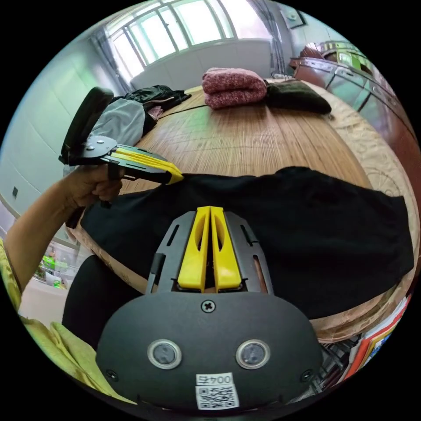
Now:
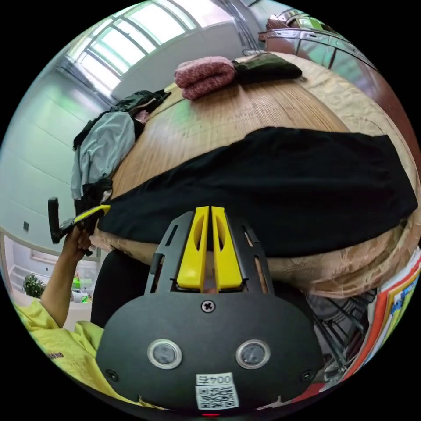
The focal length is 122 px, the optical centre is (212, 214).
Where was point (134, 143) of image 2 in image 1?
[140, 139]
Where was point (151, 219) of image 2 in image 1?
[144, 243]
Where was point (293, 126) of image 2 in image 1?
[325, 171]
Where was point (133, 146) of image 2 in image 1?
[138, 141]
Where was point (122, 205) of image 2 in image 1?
[112, 209]
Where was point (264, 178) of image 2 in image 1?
[294, 230]
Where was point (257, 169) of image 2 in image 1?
[287, 217]
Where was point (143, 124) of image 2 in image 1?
[155, 121]
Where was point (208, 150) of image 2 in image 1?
[229, 173]
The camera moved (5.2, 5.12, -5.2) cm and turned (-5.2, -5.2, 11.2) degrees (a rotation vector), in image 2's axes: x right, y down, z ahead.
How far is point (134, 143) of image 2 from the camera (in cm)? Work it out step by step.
Match in image 1: (140, 139)
Lens distortion: too large to triangulate
Depth by eye: about 63.7 cm
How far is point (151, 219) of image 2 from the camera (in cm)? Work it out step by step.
Match in image 1: (144, 243)
Lens distortion: too large to triangulate
Depth by eye: about 29.9 cm
